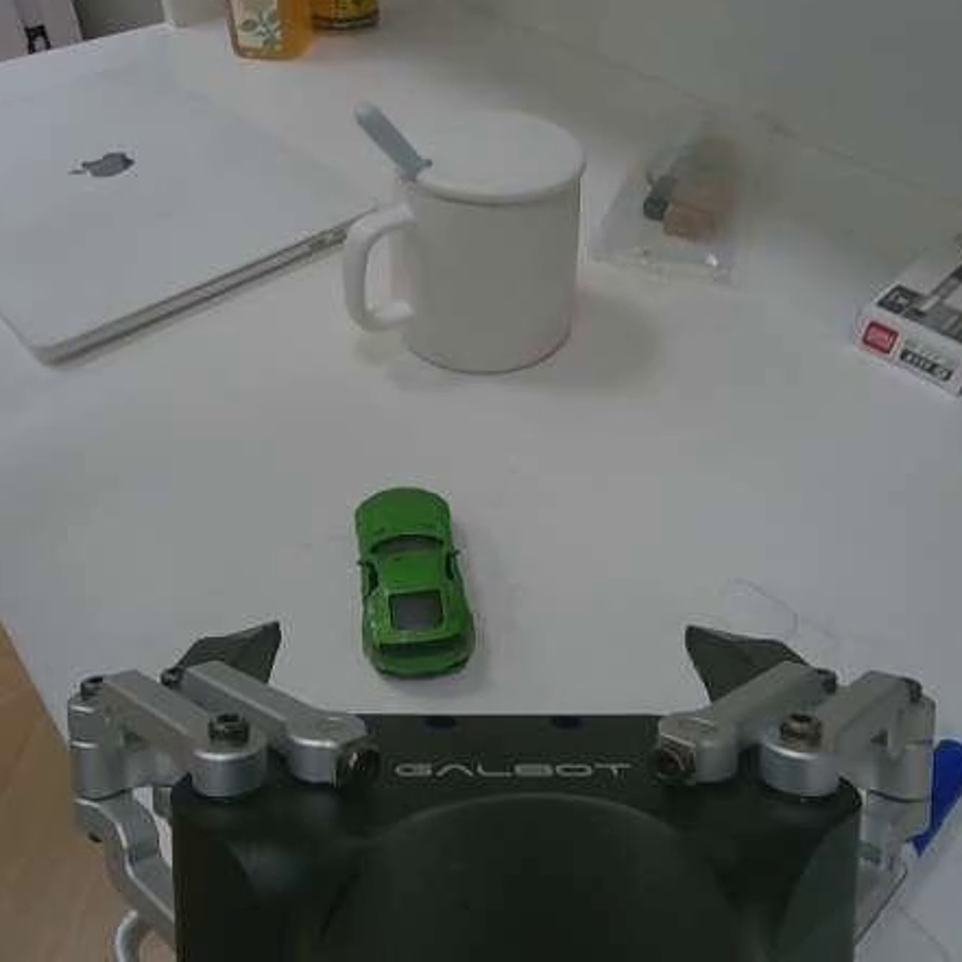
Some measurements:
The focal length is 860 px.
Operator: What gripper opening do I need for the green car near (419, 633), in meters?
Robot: roughly 0.035 meters
